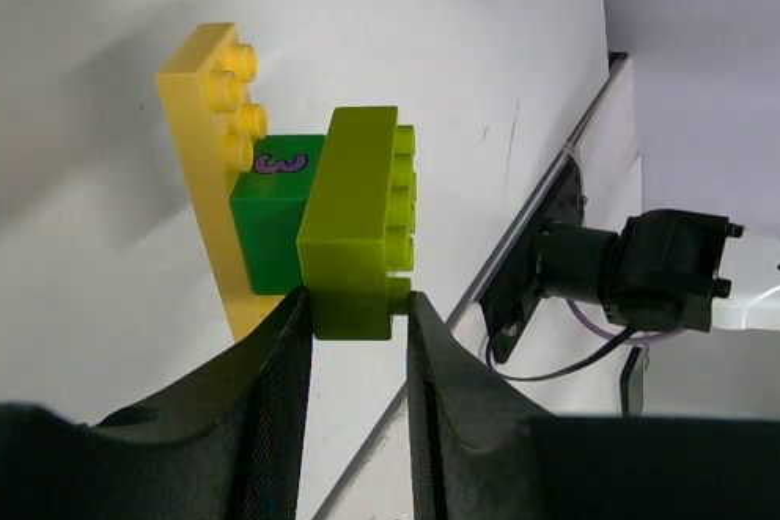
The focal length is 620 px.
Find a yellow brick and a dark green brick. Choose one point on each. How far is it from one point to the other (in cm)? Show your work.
Yellow brick: at (214, 161), depth ≈ 13.5 cm
Dark green brick: at (272, 216), depth ≈ 14.2 cm
Offset in the image plane ≈ 1.7 cm
Depth offset = 14.2 - 13.5 = 0.7 cm
Total distance = √(offset in the image plane² + depth offset²) = √(1.7² + 0.7²) = 1.8 cm
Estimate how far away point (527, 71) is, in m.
0.484
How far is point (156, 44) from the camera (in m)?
0.221
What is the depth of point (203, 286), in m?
0.253
